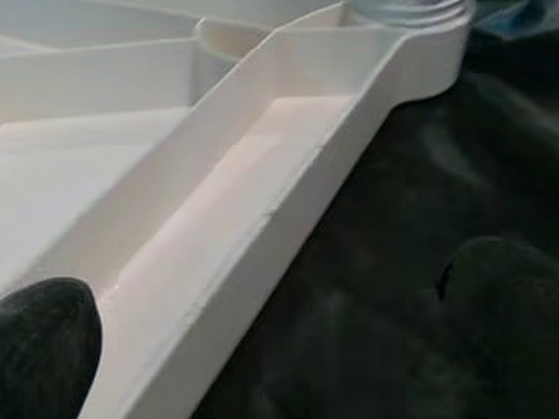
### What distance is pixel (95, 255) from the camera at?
about 18.2 cm

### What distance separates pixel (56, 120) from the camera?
about 25.9 cm

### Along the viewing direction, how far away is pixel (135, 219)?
about 19.6 cm

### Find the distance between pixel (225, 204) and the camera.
about 21.4 cm

